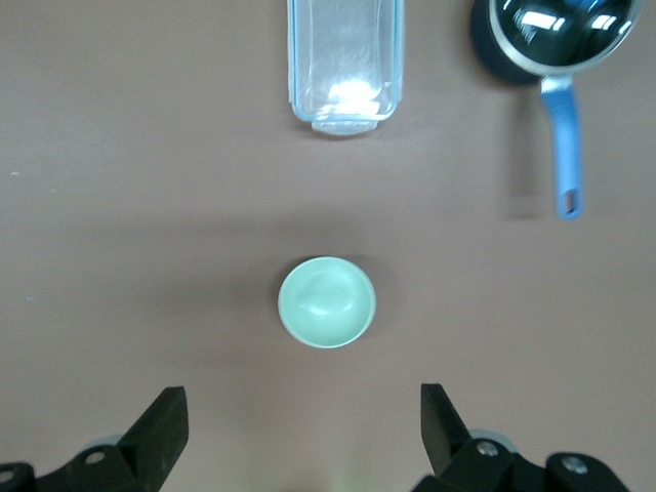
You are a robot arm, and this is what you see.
[INFO] depth of point column 527, row 328: 0.61 meters
[INFO] estimated depth of point column 250, row 124: 0.56 meters
[INFO] point column 400, row 454 depth (from camera): 0.66 meters
[INFO] camera-to-point column 166, row 353 distance: 0.63 meters
